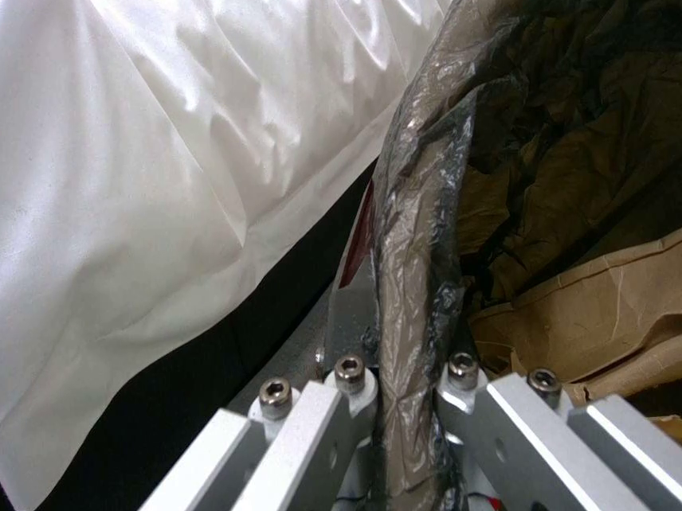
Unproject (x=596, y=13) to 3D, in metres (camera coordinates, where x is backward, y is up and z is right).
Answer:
(-0.139, 0.068, 0.095)

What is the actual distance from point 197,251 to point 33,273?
107mm

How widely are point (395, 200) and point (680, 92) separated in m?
0.154

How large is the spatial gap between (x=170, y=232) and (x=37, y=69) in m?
0.086

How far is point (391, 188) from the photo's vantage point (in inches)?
4.52

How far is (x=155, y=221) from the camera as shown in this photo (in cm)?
22.3

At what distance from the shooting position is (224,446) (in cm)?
8.2

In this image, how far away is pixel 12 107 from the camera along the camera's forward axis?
0.163m

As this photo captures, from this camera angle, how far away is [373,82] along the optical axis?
45.6cm

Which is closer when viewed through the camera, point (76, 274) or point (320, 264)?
point (76, 274)

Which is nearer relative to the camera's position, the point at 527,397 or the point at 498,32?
the point at 527,397

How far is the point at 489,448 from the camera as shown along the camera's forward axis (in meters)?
0.087

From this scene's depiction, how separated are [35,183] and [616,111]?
0.260 metres

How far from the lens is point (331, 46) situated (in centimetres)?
40.0

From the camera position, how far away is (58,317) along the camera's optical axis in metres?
0.175

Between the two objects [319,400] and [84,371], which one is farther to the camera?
[84,371]

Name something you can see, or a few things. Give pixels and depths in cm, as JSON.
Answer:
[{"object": "black liner", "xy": [421, 220], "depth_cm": 10.9}]

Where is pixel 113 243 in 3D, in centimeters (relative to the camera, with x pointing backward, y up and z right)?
(-19.5, 0.5, -11.2)
